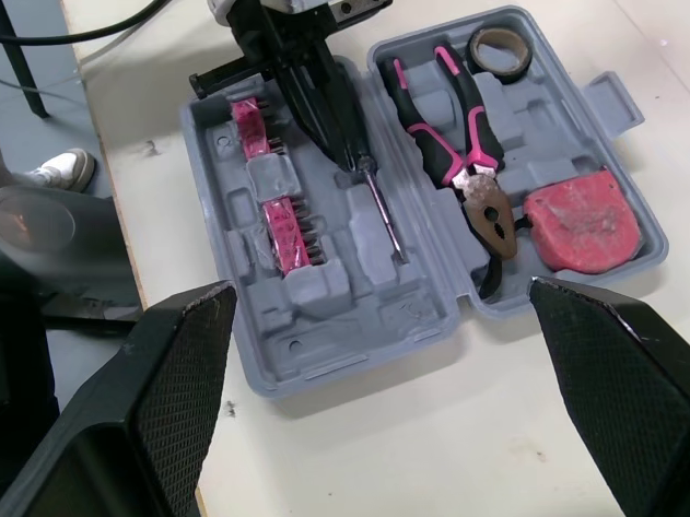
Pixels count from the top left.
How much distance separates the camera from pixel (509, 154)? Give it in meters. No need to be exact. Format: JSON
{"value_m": 0.27}

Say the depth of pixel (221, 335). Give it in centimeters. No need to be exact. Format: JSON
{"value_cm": 9}

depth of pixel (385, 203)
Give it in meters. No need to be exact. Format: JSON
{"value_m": 0.25}

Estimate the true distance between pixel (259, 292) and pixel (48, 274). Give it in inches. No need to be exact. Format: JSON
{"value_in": 9}

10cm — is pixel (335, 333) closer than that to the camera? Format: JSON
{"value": false}

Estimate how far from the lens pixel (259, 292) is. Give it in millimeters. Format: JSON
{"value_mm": 245}

